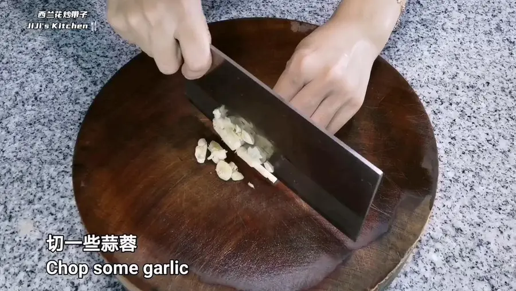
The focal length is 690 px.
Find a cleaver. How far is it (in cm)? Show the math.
Location: (292, 145)
Edge pixels: (208, 71), (366, 210)
Apparent size = sqrt((366 - 208)**2 + (210 - 71)**2) = 210 px
Physical size ~ 17.5 cm
Distance = focal length * physical size / apparent size = 690 * 17.5 / 210 = 57.5 cm
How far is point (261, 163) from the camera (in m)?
0.617
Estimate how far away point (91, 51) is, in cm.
72.2
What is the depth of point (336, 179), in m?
0.557
